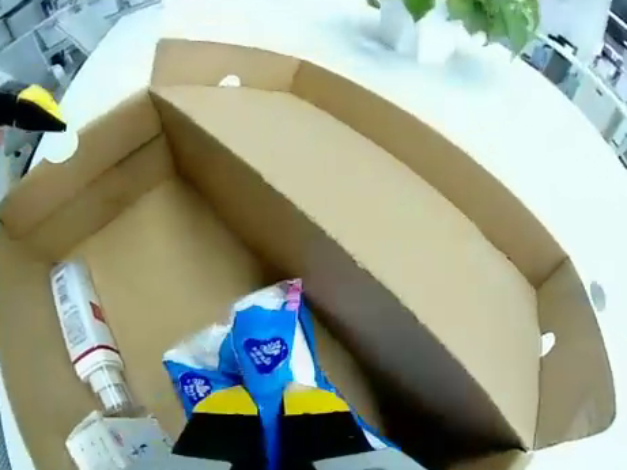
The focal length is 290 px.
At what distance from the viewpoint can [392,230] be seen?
12.2 cm

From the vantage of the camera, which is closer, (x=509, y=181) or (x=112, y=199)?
(x=112, y=199)

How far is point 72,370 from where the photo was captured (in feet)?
0.370

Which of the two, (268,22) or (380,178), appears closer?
(380,178)

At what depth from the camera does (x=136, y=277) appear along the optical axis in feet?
0.569

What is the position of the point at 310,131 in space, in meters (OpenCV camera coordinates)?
(0.000, -0.070, 0.184)

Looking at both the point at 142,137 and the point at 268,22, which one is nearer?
the point at 142,137

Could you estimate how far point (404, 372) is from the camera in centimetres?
11.0

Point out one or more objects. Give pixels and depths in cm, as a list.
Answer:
- open cardboard box [407, 276]: 10.0 cm
- blue tissue pack [260, 344]: 10.0 cm

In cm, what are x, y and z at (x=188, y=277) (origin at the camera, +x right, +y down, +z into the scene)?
(-8.3, 2.8, 17.7)

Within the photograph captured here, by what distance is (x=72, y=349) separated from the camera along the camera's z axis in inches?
4.58

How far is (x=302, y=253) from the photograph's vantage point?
0.412 ft

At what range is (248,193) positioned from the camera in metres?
0.135

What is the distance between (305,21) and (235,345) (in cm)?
66.6

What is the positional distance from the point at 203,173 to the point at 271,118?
57mm

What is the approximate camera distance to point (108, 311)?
0.157 meters

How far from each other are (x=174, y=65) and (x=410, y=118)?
7.19 inches

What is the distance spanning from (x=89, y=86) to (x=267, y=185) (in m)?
0.560
